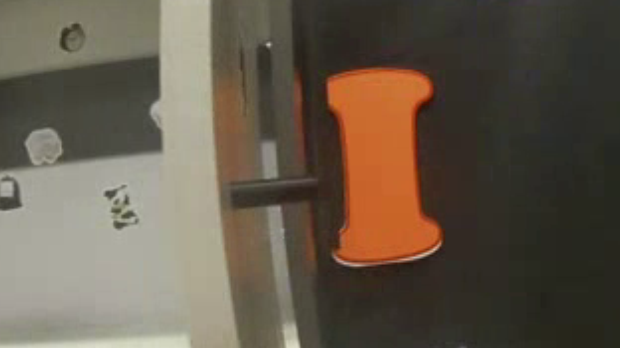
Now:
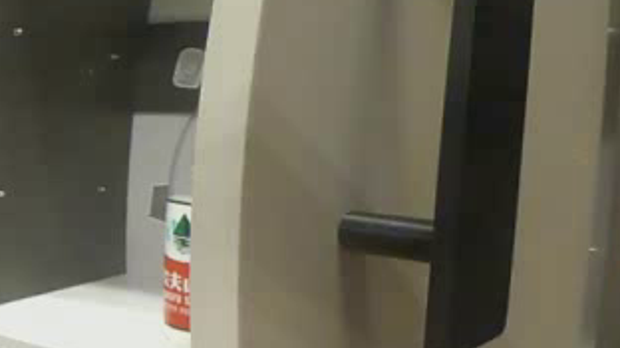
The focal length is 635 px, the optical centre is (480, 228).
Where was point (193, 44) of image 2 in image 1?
out of view
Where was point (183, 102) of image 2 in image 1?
out of view
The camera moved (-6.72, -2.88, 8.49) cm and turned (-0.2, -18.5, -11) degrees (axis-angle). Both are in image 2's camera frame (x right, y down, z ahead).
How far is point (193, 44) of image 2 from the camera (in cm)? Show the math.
Match in image 1: out of view, so can't triangulate
Depth by eye ≈ 65.9 cm
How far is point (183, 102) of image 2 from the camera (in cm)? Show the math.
Match in image 1: out of view, so can't triangulate
Depth by eye ≈ 66.5 cm
